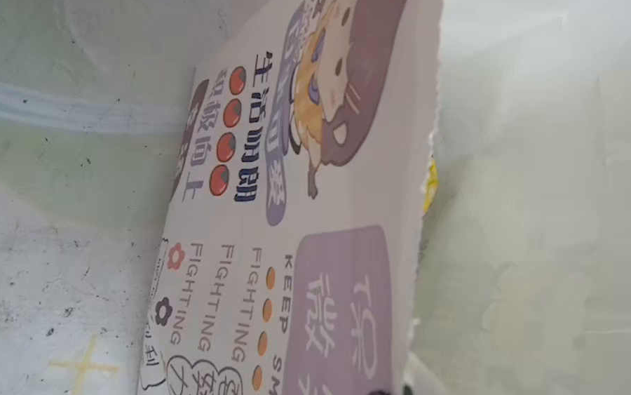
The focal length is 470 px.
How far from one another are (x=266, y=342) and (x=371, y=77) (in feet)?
0.27

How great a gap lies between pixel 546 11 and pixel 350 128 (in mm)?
127

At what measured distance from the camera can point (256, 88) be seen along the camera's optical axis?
0.661 feet

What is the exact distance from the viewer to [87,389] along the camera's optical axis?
297 millimetres

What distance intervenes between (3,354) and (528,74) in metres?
0.30

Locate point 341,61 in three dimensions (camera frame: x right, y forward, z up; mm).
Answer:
(8, 131, 36)

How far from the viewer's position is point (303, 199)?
0.14 meters

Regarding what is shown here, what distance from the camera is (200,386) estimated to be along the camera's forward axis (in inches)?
7.62

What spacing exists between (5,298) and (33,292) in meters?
0.01

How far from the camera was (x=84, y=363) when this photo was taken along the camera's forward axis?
0.30 meters

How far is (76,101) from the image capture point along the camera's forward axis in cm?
30.7

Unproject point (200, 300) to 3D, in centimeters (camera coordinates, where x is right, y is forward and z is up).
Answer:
(-4.5, 21.2, -3.8)

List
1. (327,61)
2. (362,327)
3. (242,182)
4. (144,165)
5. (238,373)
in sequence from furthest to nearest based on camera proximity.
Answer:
1. (144,165)
2. (242,182)
3. (238,373)
4. (327,61)
5. (362,327)

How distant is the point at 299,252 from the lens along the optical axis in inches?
5.59

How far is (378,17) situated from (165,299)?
0.18 metres

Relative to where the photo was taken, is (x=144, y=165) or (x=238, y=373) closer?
(x=238, y=373)

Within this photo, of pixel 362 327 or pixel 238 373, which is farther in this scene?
pixel 238 373

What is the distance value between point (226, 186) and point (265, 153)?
4.0 centimetres

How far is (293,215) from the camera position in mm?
150

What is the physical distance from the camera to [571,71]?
0.680ft

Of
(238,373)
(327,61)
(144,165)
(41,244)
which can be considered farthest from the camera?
(144,165)

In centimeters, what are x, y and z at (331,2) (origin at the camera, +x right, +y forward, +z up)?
(0.6, 14.6, 5.8)
